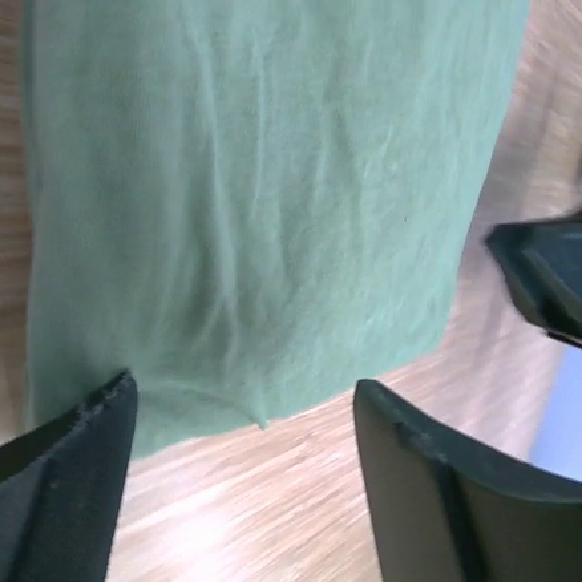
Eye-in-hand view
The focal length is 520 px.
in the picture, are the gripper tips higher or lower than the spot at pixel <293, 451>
higher
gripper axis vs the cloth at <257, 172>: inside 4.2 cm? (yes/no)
yes
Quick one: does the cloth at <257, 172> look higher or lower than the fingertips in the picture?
higher
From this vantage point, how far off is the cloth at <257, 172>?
~16.8 cm
